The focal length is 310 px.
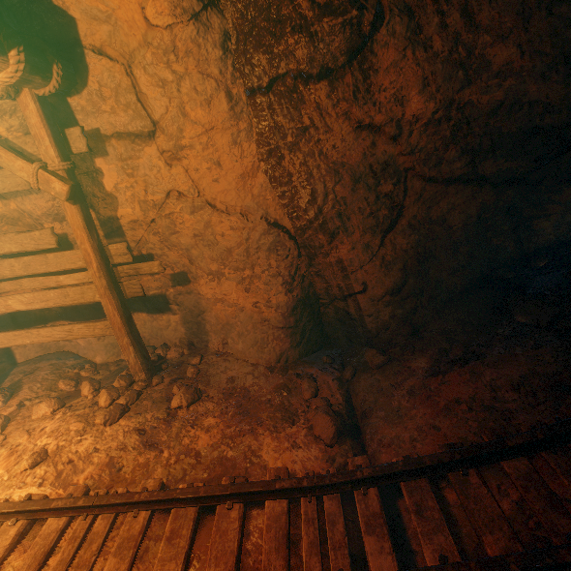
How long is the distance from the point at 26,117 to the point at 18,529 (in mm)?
3833

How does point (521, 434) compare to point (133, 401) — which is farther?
point (133, 401)

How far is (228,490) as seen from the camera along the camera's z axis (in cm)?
267

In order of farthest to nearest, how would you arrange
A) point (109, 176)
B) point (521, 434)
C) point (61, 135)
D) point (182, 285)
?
point (182, 285) → point (109, 176) → point (61, 135) → point (521, 434)

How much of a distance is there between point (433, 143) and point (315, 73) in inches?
60.2

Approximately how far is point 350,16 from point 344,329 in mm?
3544

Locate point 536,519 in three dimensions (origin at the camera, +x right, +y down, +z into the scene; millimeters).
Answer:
(1681, 1568, 2085)

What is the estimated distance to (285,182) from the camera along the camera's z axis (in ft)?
12.0

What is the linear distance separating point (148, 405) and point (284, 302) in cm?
219

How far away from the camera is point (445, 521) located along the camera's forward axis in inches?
87.0

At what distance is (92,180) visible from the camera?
3904mm

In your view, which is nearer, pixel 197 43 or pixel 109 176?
pixel 197 43

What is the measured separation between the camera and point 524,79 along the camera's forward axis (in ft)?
10.5

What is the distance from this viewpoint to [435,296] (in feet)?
13.4

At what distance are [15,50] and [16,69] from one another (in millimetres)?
123

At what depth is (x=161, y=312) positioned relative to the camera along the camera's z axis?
15.9 ft

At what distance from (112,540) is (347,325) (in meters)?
3.39

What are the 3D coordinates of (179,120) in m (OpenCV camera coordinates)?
(-1.17, -1.82, 3.43)

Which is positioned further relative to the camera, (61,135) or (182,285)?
(182,285)

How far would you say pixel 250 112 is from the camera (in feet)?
11.3

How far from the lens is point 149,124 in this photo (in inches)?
137

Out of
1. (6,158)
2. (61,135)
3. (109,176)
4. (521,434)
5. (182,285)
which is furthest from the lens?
(182,285)

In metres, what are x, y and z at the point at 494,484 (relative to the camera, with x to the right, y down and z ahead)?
(1.58, 1.52, 2.37)
